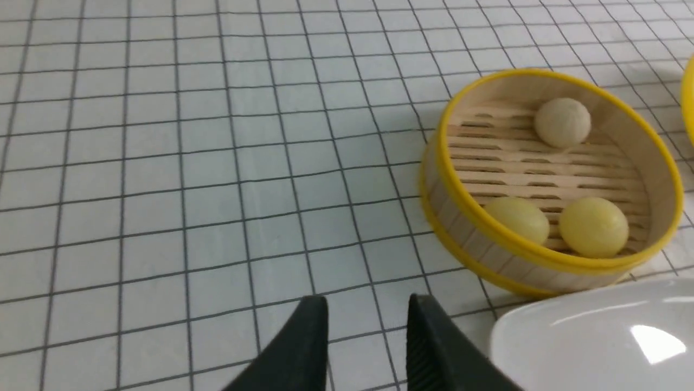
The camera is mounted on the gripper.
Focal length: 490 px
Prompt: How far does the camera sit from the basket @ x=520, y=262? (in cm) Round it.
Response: 39 centimetres

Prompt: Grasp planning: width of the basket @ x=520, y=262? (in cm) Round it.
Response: 21 centimetres

